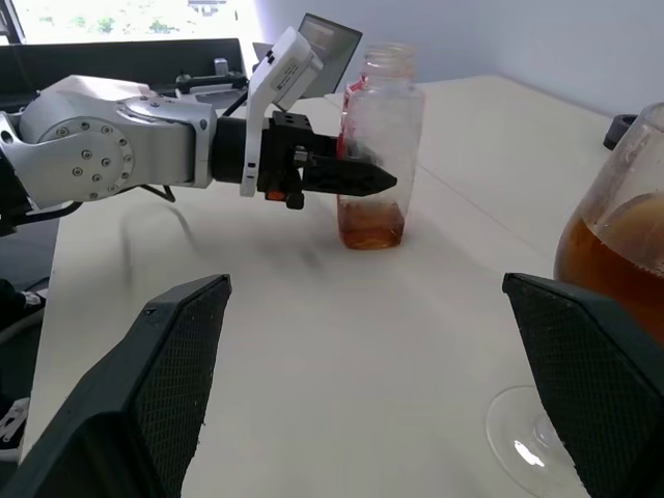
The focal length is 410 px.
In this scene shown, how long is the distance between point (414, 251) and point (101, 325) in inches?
9.67

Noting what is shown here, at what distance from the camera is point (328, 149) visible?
312mm

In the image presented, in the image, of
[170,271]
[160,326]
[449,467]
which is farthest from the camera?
[170,271]

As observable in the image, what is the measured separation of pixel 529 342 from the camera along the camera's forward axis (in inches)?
3.67

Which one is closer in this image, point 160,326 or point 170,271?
point 160,326

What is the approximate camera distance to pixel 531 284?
9.2cm

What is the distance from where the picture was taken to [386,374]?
9.82 inches

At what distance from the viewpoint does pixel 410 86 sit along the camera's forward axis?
0.283m

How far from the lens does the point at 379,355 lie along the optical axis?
0.854 feet

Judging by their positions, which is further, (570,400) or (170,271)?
(170,271)

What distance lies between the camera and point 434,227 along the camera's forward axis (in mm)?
375

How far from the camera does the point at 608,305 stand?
74 millimetres

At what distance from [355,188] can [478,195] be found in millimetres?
180

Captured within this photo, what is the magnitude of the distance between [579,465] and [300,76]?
10.29 inches

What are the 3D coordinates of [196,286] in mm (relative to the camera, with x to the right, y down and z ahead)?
(-29, 8, 88)

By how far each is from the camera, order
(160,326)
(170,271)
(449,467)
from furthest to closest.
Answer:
(170,271) → (449,467) → (160,326)

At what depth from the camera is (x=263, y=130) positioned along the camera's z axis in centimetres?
28.5

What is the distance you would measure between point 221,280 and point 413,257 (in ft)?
0.848

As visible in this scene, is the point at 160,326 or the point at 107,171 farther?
the point at 107,171

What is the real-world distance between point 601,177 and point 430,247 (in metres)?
0.203

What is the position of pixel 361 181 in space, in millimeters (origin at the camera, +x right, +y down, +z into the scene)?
(25, -52, 304)

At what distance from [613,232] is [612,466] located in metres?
0.098

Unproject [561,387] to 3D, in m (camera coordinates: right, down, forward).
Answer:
(0.046, 0.027, 0.080)
